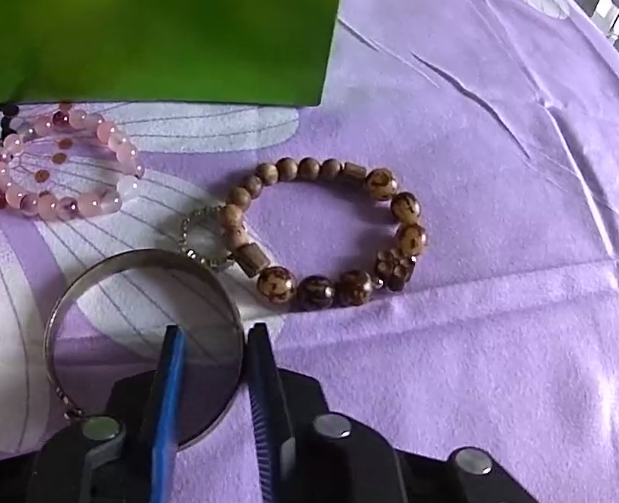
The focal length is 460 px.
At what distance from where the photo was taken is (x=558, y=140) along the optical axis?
206mm

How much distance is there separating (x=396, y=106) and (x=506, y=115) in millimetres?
61

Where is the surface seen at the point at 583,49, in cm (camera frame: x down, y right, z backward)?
(-13.5, 20.4, -26.6)

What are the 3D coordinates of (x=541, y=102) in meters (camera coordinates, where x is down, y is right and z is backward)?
(-0.076, 0.129, -0.219)

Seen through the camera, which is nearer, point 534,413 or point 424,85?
point 534,413

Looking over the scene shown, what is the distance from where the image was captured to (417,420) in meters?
0.13

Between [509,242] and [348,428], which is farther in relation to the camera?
[509,242]

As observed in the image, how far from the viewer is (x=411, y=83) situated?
8.10 inches

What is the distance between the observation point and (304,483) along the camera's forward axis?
0.237 feet

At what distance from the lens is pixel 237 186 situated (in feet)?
0.51

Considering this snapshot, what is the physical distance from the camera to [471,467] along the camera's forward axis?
0.07 m

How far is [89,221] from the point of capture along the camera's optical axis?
145 millimetres

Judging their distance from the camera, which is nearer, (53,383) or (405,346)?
(53,383)

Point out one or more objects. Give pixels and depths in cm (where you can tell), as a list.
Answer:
- silver bangle (141, 334)
- green box (73, 34): 13.8 cm

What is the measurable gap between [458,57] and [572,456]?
196 mm

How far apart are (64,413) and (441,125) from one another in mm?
182

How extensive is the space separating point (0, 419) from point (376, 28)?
24.3 cm

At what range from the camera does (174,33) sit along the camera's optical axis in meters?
0.15
